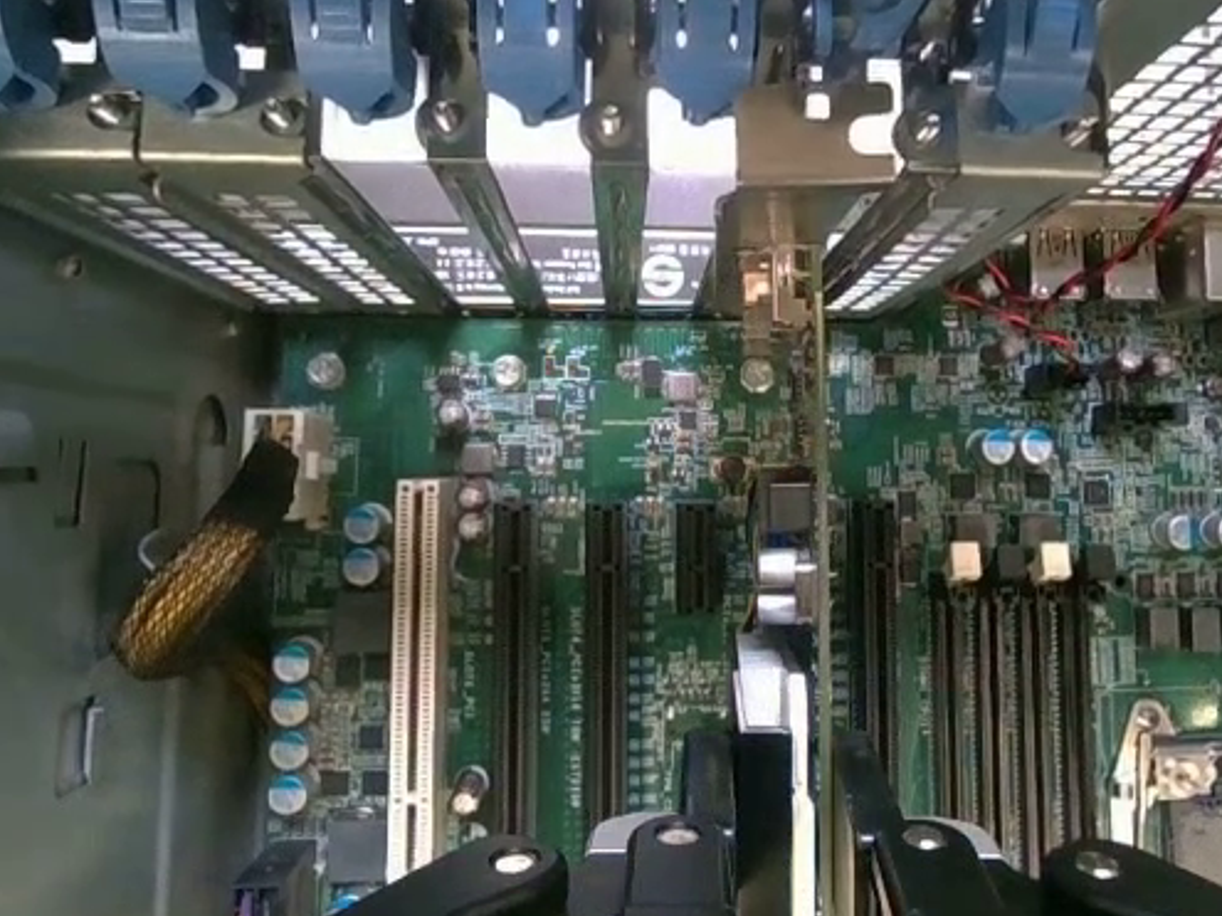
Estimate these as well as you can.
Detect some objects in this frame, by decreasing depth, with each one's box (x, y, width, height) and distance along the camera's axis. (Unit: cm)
- black memory slot: [1054, 588, 42, 256], 22.8 cm
- black memory slot: [931, 583, 39, 237], 22.8 cm
- black expansion slot: [933, 588, 158, 286], 22.7 cm
- black expansion slot: [844, 501, 55, 282], 22.3 cm
- black expansion slot: [674, 499, 52, 116], 22.2 cm
- black expansion slot: [583, 504, 47, 326], 21.9 cm
- black memory slot: [491, 504, 50, 333], 21.8 cm
- blue capacitor: [343, 501, 50, 45], 21.8 cm
- white expansion slot: [388, 479, 69, 402], 21.1 cm
- braided cable bundle: [114, 437, 185, 242], 15.2 cm

